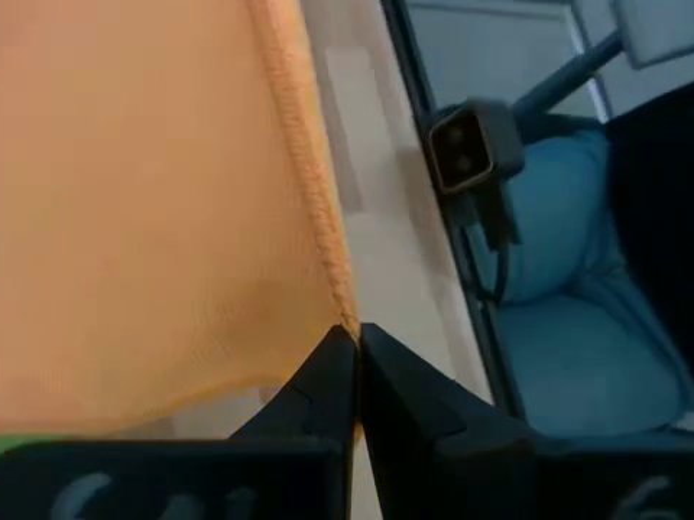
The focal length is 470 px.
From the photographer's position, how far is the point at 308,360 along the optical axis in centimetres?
8.4

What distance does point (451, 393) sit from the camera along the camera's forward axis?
7.1cm

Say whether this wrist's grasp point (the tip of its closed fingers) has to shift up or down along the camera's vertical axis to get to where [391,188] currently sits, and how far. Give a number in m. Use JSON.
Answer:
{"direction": "up", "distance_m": 0.064}

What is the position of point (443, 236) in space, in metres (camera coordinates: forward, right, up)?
(0.300, 0.060, 0.015)

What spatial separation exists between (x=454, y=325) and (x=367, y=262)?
69 mm

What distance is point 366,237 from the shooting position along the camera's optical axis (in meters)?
0.28

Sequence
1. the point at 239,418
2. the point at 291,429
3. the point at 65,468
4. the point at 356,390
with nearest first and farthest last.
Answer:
1. the point at 65,468
2. the point at 291,429
3. the point at 356,390
4. the point at 239,418

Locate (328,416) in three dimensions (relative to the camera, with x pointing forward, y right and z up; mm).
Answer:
(64, -3, -21)

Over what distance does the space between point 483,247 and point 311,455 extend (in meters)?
0.29

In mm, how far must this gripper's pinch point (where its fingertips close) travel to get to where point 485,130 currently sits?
201

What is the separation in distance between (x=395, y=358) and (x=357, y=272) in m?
0.18

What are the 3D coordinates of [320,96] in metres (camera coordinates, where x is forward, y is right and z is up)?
(0.280, -0.016, 0.098)

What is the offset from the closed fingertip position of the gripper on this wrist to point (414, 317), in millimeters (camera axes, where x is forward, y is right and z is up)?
(172, 38, -14)

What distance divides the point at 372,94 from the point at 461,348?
167 millimetres

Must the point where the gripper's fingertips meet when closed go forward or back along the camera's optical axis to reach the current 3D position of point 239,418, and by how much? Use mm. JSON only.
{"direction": "forward", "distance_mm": 117}

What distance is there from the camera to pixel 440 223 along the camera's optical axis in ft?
0.99

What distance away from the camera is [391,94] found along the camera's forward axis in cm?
30.2

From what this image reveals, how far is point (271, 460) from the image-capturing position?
1.35 inches

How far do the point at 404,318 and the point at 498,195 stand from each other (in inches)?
3.60

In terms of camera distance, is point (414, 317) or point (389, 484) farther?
point (414, 317)

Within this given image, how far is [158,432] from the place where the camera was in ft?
0.69

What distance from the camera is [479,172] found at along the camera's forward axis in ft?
0.94

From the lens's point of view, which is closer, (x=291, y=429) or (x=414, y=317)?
(x=291, y=429)

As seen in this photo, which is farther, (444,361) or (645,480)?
(444,361)

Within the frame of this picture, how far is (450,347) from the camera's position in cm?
28.8

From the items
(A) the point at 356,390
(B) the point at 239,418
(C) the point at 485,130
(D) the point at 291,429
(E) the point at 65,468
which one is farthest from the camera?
(C) the point at 485,130
